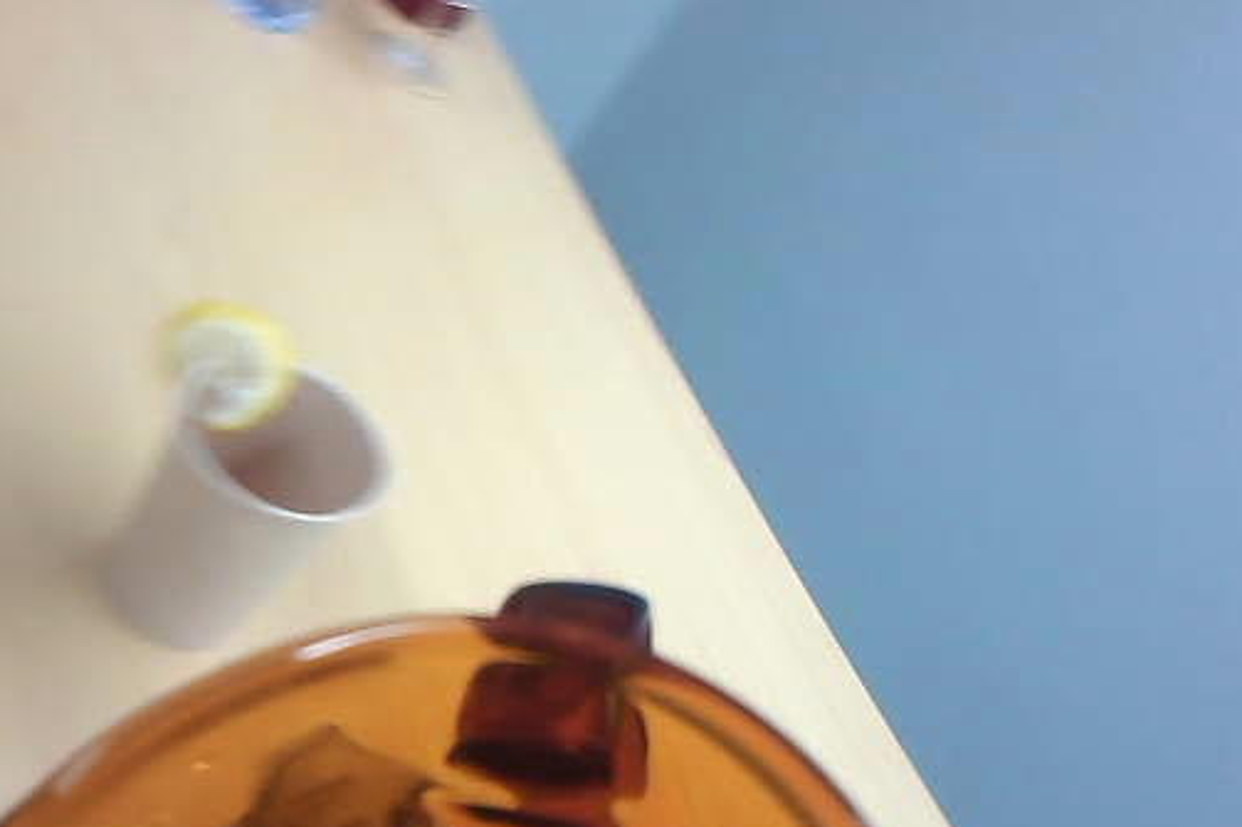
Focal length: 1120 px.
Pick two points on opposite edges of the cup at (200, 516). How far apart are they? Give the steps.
Real size: about 11.0 cm
Edges: (109, 597), (342, 390)
Size in pixels = sqrt((342 - 109)^2 + (597 - 390)^2) = 312 px
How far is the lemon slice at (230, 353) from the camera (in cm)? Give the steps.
Real size: about 4.3 cm
Edges: (204, 302), (263, 419)
Size in pixels = sqrt((263 - 204)^2 + (419 - 302)^2) = 131 px
Distance from the camera = focal length * real size / size in pixels = 1120 * 4.3 / 131 = 36.8 cm
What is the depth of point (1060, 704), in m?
1.654
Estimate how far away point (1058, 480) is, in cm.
167.3
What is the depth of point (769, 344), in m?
2.097
